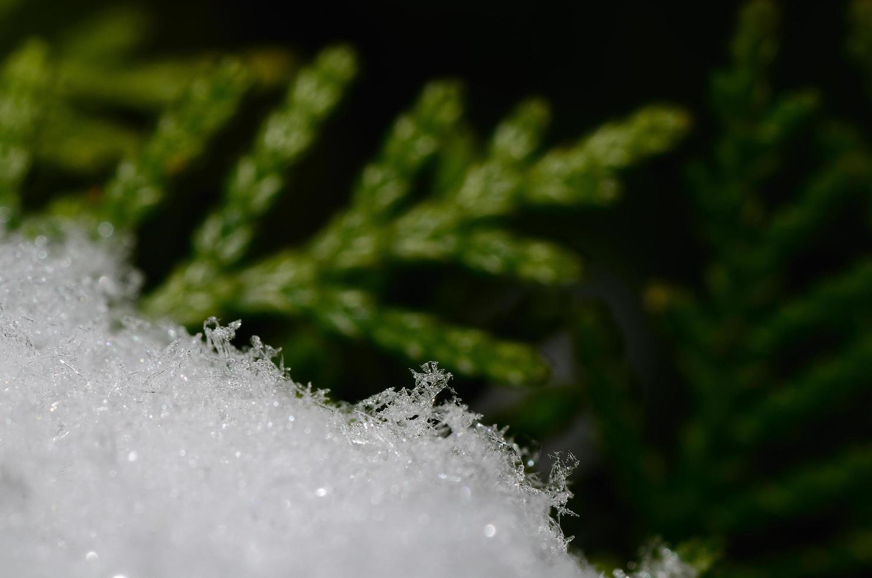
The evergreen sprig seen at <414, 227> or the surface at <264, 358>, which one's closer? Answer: surface at <264, 358>
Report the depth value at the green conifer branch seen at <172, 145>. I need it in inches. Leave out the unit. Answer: 2.1
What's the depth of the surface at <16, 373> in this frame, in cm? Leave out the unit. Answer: 3.4
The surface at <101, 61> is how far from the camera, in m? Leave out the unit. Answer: 0.069
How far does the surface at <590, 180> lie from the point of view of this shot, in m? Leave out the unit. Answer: 0.056
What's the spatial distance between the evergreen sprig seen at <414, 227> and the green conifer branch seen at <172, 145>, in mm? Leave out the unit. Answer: 12
